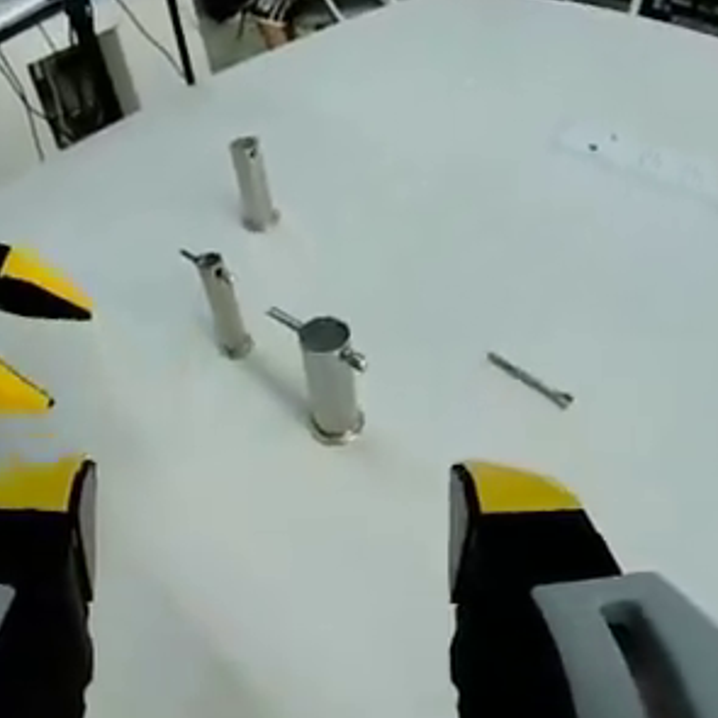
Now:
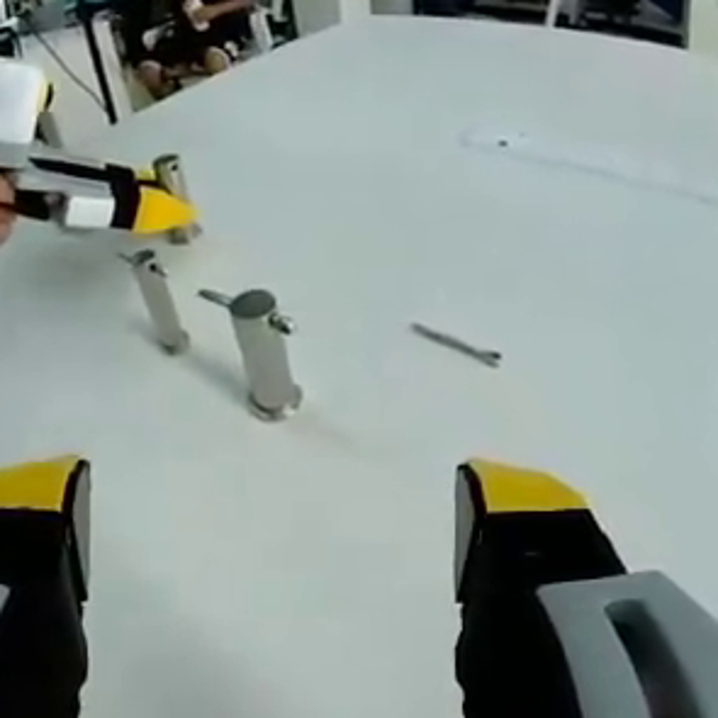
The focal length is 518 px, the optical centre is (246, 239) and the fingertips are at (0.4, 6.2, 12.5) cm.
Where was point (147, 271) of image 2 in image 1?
[212, 275]
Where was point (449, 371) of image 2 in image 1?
[521, 408]
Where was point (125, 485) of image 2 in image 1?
[169, 492]
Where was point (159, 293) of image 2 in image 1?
[224, 297]
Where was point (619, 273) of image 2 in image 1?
[696, 312]
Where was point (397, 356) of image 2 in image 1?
[470, 389]
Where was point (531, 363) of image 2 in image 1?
[601, 403]
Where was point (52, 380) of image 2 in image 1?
[105, 375]
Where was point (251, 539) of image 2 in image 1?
[295, 567]
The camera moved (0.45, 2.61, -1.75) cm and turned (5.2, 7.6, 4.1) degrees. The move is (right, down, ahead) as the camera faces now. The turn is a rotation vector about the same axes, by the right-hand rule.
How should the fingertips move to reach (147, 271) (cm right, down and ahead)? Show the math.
Match in image 1: (212, 275)
Lens distortion: small
Without the rotation = (212, 275) rotated by (-5.2, -7.6, -4.1) degrees = (146, 329)
Shift in y = 329 - 271 = 58 px
Pixels from centre = 329 - 239 = 90 px
Depth = (focal length * move down - pixels from centre * move ahead) / shift = (518 * 2.61 - 90 * (-1.75)) / 58 = (1351.98 - (-157.5)) / 58 = 1509.48 / 58 = 26.0 cm
Right of the camera = (x - centre x) * depth / focal length = (147 - 246) * 26.0 / 518 = -5.0 cm
Down from the camera = (y - centre y) * depth / focal length = (271 - 239) * 26.0 / 518 = 1.6 cm
Offset = (right, down, depth) - fingertips = (-5.0, 1.6, 26.0) - (0.4, 6.2, 12.5) = (-5.4, -4.6, 13.5) cm
Between the fingers? no
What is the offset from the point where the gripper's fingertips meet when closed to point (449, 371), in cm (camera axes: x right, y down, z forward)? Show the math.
Match in image 1: (521, 408)
Lens distortion: too large to triangulate
Depth by eye ~ 23.7 cm
Right of the camera ~ 10.0 cm
Down from the camera ~ 6.5 cm
Offset = (right, down, depth) - fingertips = (10.0, 6.5, 23.7) - (0.4, 6.2, 12.5) = (9.6, 0.3, 11.2) cm
Between the fingers? no
